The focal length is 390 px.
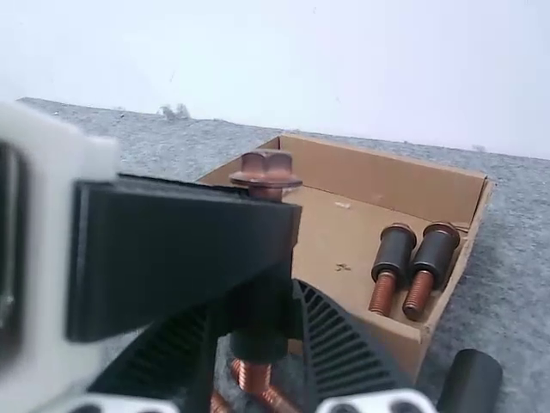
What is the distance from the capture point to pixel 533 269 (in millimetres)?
236

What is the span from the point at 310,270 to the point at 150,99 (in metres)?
0.40

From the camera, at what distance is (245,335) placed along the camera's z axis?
0.400 ft

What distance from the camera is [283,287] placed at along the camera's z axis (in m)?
0.12

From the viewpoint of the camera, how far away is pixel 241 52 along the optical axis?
0.45 m

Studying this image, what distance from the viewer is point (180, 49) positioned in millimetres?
478

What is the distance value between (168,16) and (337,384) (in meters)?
0.48

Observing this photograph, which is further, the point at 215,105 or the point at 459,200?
the point at 215,105

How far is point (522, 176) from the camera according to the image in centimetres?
34.1

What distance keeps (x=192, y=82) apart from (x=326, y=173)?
10.49 inches

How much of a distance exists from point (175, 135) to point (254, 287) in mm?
381

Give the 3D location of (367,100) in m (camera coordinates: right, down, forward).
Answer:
(0.102, -0.111, 0.418)

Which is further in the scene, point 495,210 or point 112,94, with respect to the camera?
point 112,94

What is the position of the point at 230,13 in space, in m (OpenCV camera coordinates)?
(-0.045, -0.208, 0.427)

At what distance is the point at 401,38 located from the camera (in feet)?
1.23

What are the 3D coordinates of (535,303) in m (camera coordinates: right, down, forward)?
(0.144, 0.054, 0.213)

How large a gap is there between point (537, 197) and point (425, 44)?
0.558ft

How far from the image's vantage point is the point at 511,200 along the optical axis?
0.31 meters

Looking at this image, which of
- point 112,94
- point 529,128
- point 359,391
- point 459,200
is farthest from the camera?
point 112,94

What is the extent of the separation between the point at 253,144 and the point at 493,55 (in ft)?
0.81

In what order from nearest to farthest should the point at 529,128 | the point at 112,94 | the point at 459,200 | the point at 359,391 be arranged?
1. the point at 359,391
2. the point at 459,200
3. the point at 529,128
4. the point at 112,94

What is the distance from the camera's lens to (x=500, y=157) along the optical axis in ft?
1.23
